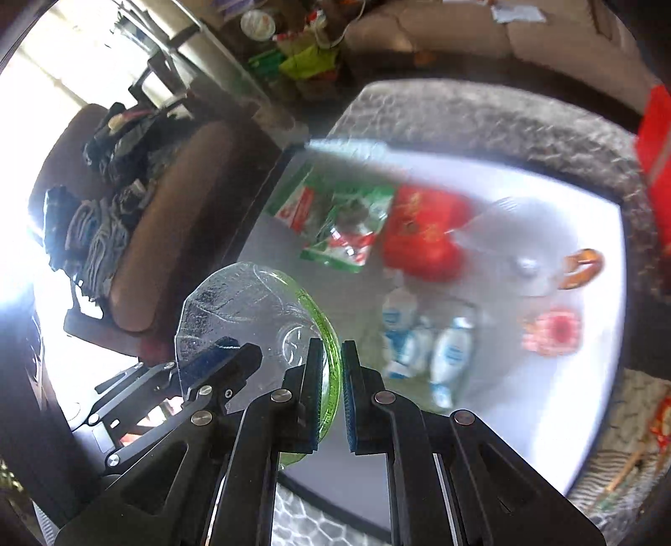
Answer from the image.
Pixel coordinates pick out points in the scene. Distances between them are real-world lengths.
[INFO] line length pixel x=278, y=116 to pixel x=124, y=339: 1069 millimeters.
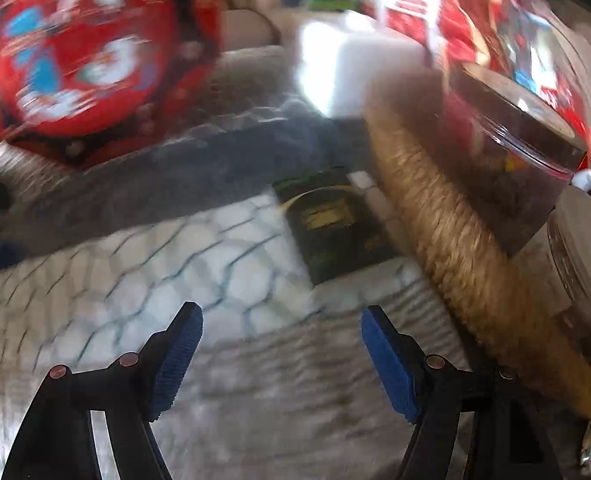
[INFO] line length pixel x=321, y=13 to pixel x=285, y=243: 327 millimeters.
